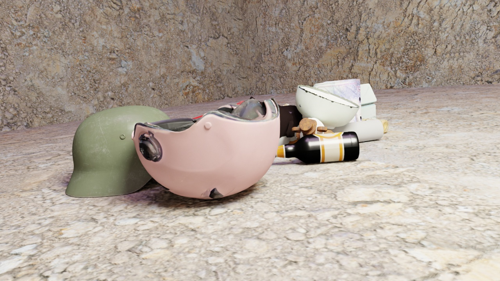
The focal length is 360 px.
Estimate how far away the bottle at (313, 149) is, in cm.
74.4
